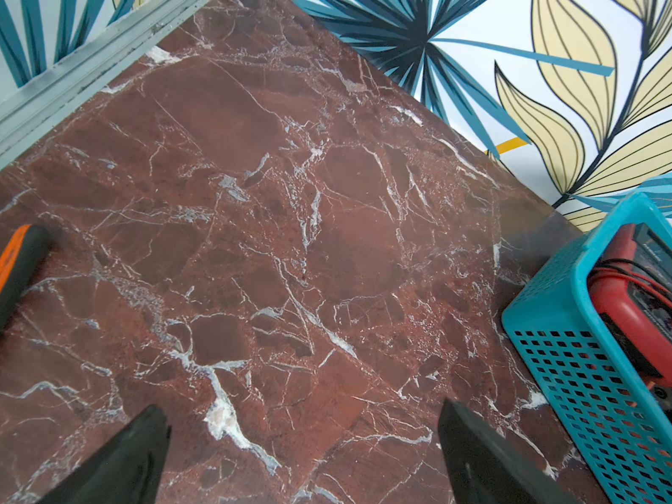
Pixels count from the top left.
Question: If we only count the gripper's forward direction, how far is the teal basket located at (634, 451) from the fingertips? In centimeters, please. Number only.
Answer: 9.4

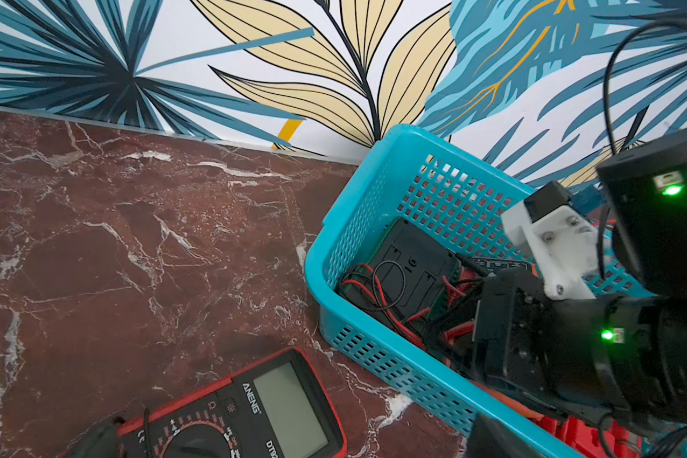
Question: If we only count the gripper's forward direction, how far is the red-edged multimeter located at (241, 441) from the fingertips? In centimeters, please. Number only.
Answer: 10.0

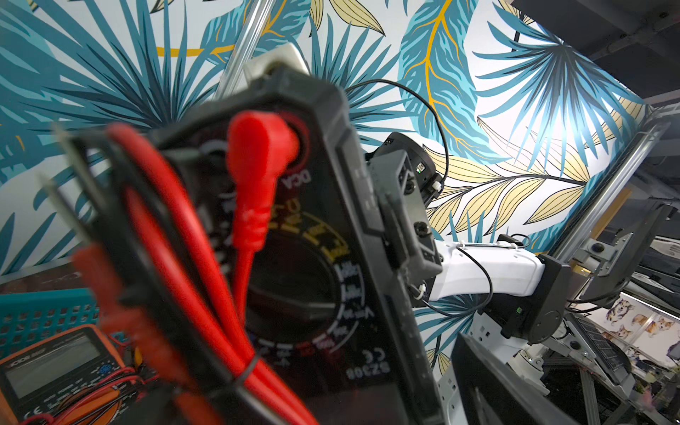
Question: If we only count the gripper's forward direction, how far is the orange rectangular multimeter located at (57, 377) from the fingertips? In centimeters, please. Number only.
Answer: 7.6

